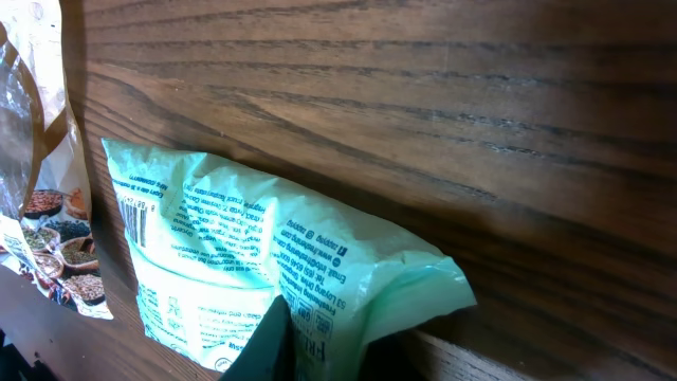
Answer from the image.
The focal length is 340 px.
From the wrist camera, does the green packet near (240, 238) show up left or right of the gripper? left
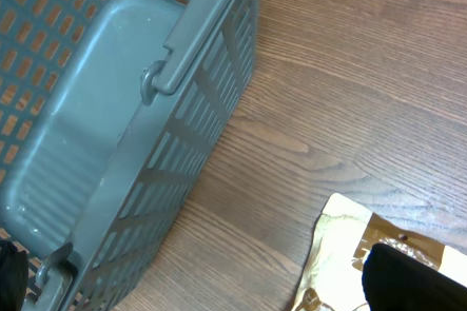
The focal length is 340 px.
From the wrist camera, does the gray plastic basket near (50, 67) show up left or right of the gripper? left
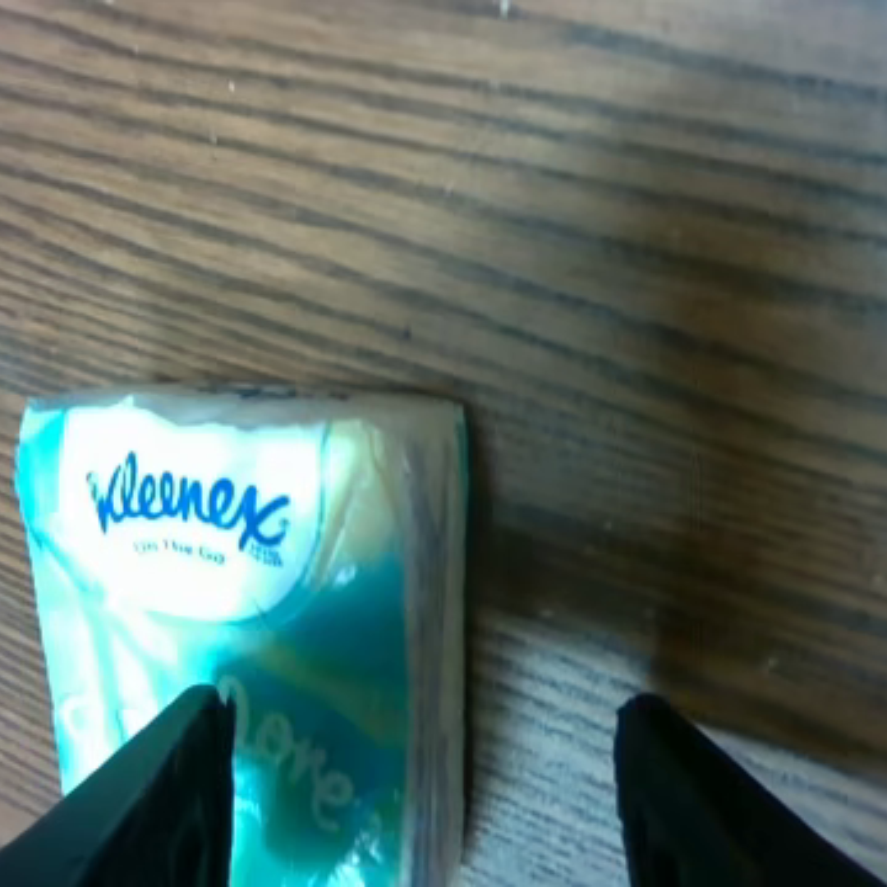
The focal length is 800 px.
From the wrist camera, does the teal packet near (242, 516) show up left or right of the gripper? left
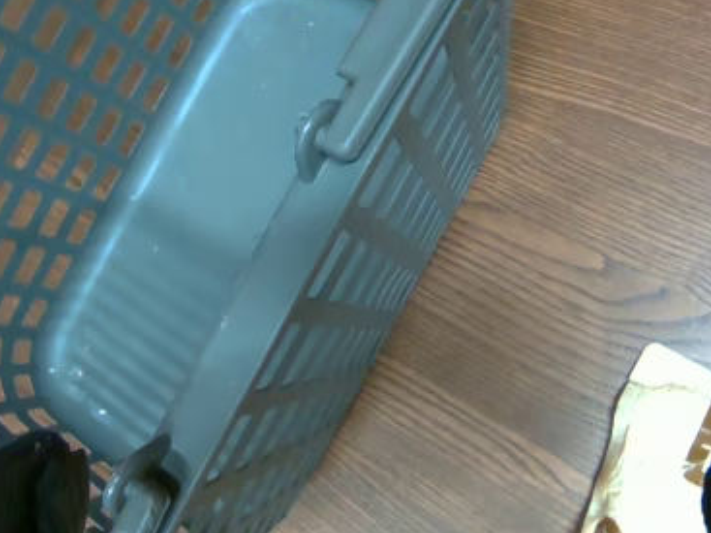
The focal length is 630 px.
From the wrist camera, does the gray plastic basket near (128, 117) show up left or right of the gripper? left
